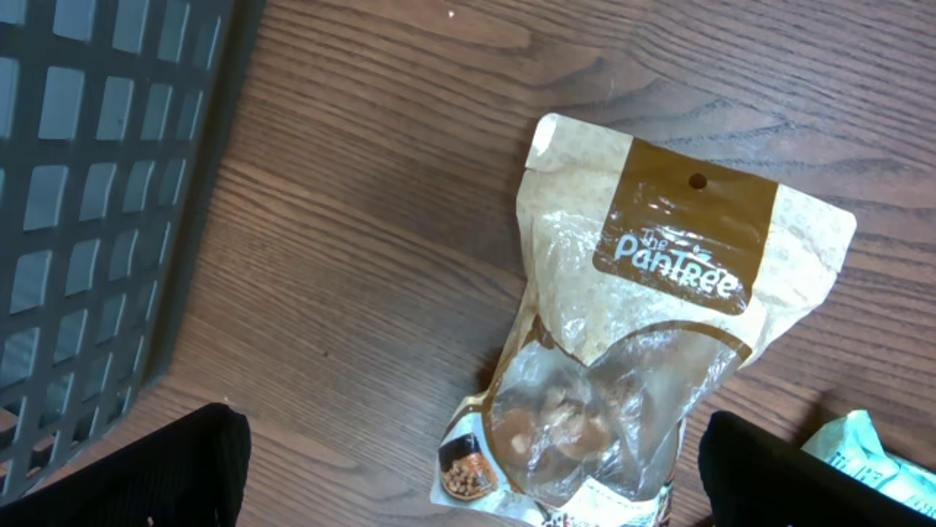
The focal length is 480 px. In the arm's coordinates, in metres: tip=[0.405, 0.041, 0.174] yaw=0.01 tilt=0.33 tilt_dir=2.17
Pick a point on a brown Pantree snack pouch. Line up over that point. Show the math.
Brown Pantree snack pouch: at (683, 255)
Spot straight below the gripper: (525, 277)
Offset right in the picture ≈ 0.072 m
Offset up in the picture ≈ 0.017 m
Picture right, in the arm's axes = (cos(yaw), sin(yaw)) = (cos(0.01), sin(0.01)) = (1.000, 0.010)
Picture up, in the arm's axes = (-sin(yaw), cos(yaw)) = (-0.010, 1.000)
Move = offset right × picture right + offset up × picture up = 0.072 × (1.000, 0.010) + 0.017 × (-0.010, 1.000) = (0.072, 0.018) m
Target = tip + move = (0.405, 0.041) + (0.072, 0.018) = (0.477, 0.059) m
Length of the move = √(0.072² + 0.018²) = 0.074 m
Lined up before moving (within 0.02 m)? 0.074 ≥ 0.02, so no
